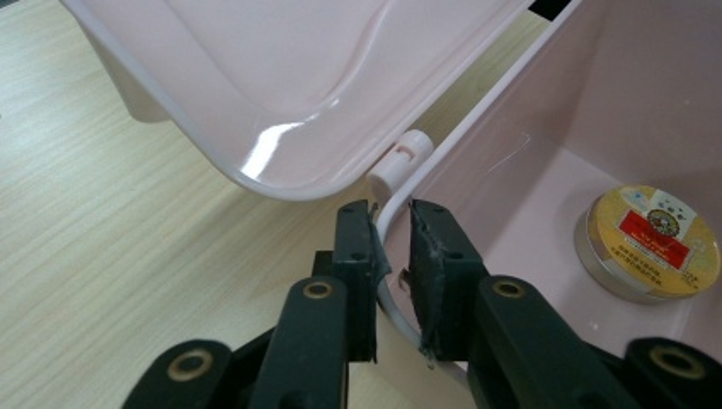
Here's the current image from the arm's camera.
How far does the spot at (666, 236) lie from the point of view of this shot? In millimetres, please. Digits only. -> 213
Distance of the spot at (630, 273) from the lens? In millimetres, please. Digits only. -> 203
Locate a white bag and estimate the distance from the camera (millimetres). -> Not found.
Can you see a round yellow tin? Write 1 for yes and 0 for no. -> 1
